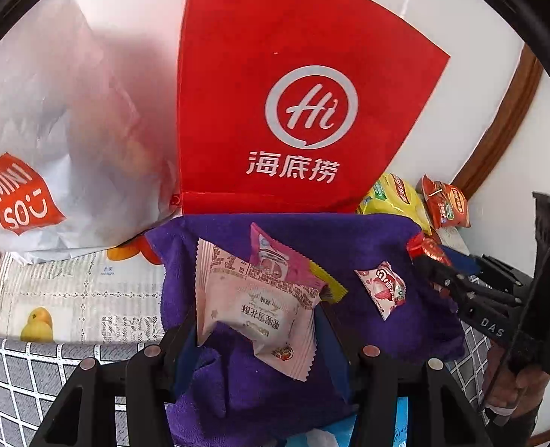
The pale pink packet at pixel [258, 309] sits 0.097 m from the camera.
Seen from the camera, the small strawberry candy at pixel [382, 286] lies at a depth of 0.241 m.
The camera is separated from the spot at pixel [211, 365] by 0.139 m.
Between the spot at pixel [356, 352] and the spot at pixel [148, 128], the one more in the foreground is the spot at pixel [356, 352].
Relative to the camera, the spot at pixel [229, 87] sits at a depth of 0.152 m.
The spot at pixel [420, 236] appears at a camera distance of 0.192 m.
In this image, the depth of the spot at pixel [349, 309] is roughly 0.230 m.
